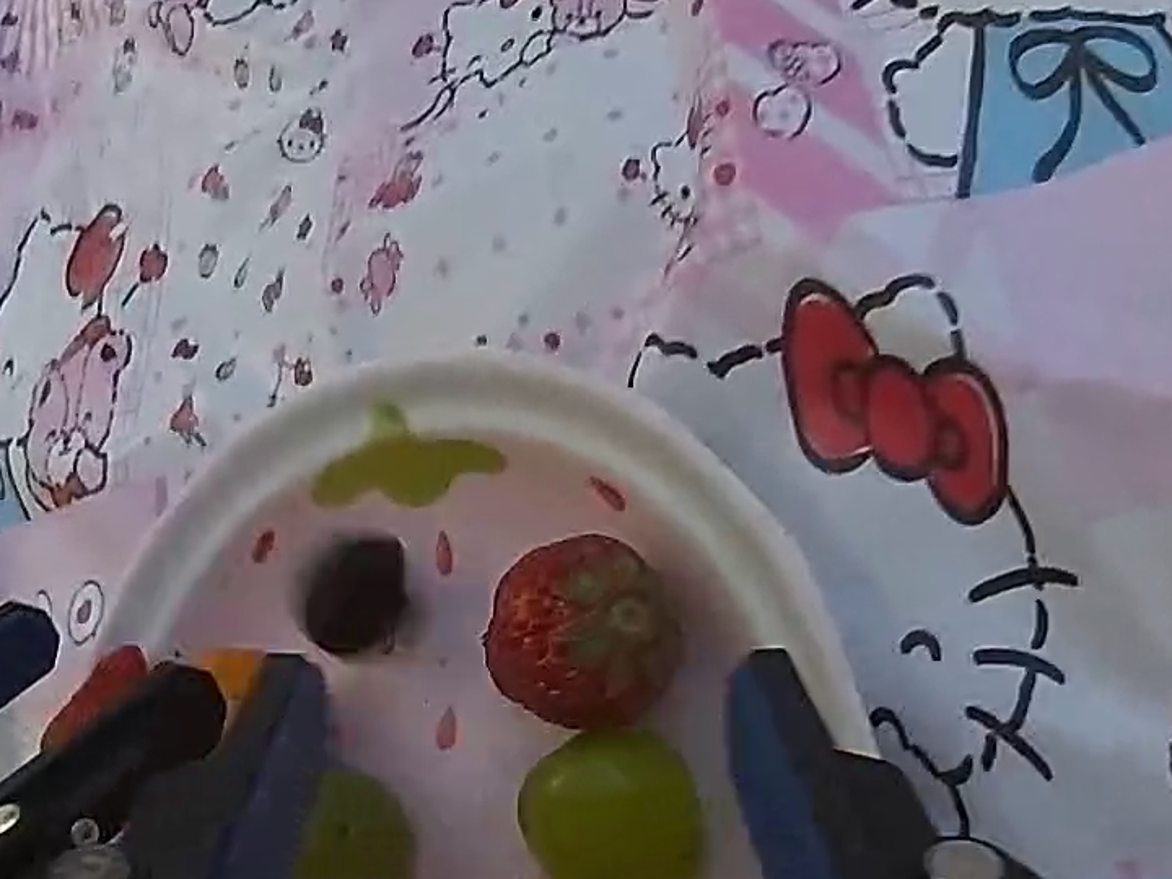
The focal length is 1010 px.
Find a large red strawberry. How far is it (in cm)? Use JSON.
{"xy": [580, 635], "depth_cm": 16.2}
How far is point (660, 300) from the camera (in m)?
0.191
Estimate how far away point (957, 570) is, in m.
0.149
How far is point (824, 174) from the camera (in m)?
0.170
